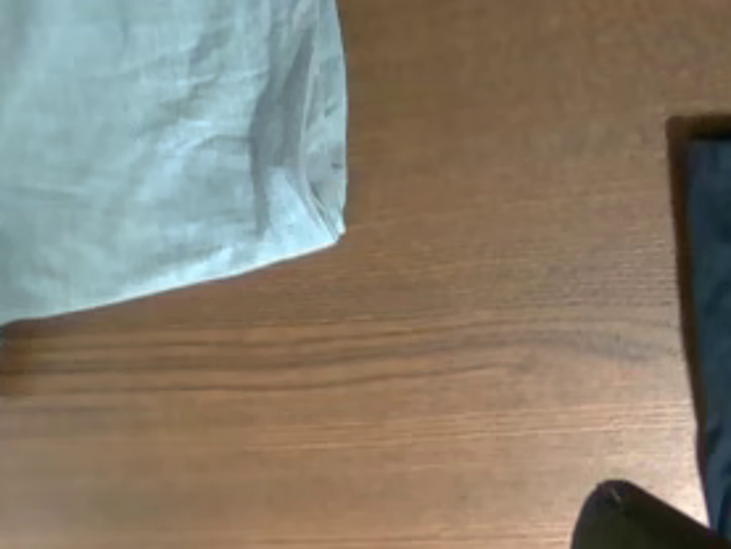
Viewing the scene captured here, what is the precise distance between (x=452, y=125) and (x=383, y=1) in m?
0.06

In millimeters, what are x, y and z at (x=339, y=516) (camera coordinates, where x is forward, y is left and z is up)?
(388, 13, -106)

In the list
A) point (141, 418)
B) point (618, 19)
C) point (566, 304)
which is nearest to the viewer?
point (618, 19)

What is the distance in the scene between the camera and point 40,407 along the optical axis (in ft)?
1.27

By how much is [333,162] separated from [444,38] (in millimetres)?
65

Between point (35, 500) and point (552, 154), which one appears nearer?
point (552, 154)

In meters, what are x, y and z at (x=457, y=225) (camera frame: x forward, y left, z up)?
(0.356, -0.036, 0.020)

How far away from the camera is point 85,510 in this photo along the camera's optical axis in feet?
1.30

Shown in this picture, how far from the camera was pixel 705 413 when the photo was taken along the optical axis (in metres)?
0.36

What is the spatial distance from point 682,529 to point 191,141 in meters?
0.29

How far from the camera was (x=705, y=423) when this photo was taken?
0.37 metres

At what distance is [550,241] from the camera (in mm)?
355

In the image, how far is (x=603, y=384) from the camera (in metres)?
0.37

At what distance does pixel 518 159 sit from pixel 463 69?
1.64 inches

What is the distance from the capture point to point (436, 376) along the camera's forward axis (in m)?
0.37

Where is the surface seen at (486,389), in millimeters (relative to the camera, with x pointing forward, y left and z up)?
(370, -48, -47)

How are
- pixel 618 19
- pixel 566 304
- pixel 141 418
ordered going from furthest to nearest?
pixel 141 418 > pixel 566 304 > pixel 618 19

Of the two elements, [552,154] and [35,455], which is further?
[35,455]

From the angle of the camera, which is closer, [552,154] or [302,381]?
[552,154]

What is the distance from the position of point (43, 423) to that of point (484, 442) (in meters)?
0.20

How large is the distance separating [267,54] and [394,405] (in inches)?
6.16

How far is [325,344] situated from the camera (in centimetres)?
37.1

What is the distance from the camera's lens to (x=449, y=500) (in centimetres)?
38.2
